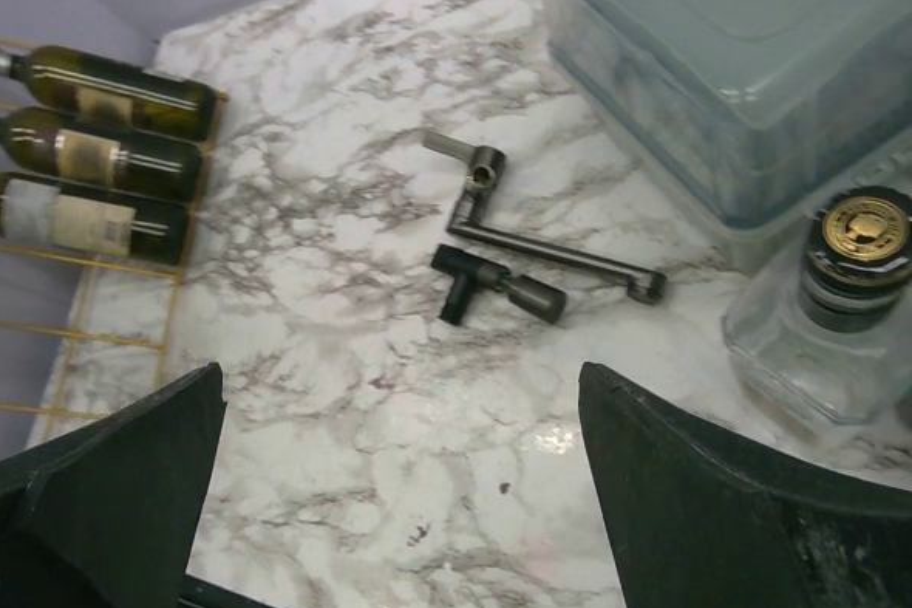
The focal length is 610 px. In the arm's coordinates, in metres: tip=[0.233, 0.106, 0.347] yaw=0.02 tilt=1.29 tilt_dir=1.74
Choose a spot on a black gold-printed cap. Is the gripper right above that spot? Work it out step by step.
Black gold-printed cap: at (858, 252)
Where the gripper would land: (638, 484)
Offset right in the image ≈ 0.110 m
Offset up in the image ≈ 0.033 m
Image right, in the arm's axes = (cos(yaw), sin(yaw)) = (cos(0.02), sin(0.02)) = (1.000, 0.020)
Image up, in the arm's axes = (-sin(yaw), cos(yaw)) = (-0.020, 1.000)
Move = offset right × image right + offset up × image up = 0.110 × (1.000, 0.020) + 0.033 × (-0.020, 1.000) = (0.109, 0.035) m
Goal = tip + move = (0.233, 0.106) + (0.109, 0.035) = (0.342, 0.141) m
Length of the move = √(0.109² + 0.035²) = 0.114 m
Lined up (within 0.02 m)? 0.114 ≥ 0.02, so no
